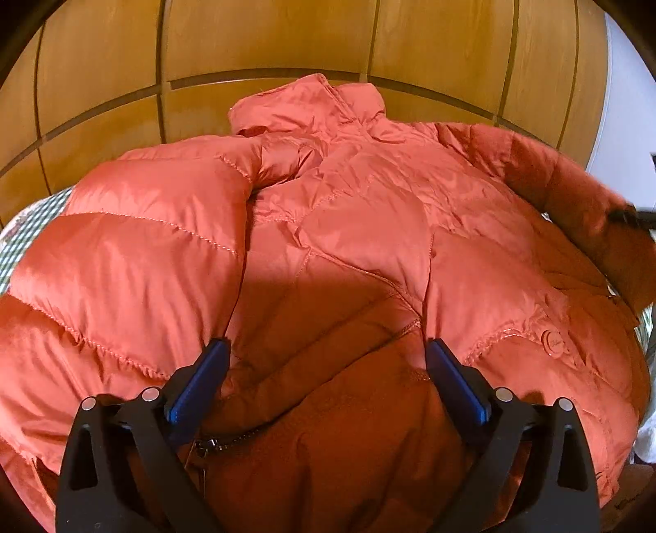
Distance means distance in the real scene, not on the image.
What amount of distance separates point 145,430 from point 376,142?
1.111 ft

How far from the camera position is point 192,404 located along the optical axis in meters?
0.067

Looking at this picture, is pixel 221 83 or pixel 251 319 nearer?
pixel 251 319

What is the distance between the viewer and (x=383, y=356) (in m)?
0.113

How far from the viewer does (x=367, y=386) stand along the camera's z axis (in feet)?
0.335

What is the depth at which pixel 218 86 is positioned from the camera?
32.1cm

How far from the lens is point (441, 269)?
0.453ft

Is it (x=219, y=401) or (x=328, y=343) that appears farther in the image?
(x=328, y=343)

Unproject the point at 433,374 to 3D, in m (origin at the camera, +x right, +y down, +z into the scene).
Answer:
(0.045, 0.045, 0.099)

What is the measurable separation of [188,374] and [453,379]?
98 millimetres

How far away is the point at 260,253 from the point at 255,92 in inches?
15.17

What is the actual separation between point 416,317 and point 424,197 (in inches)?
4.78

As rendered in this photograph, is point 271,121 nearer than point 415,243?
No

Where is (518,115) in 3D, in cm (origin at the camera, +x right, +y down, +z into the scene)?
(52.2, -44.1, 44.8)

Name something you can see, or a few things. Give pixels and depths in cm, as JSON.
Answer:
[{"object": "jacket", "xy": [349, 230], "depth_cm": 15.5}]

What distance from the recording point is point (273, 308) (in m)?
0.126

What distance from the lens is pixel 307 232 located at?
0.158 metres

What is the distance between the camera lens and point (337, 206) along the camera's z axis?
0.572 ft
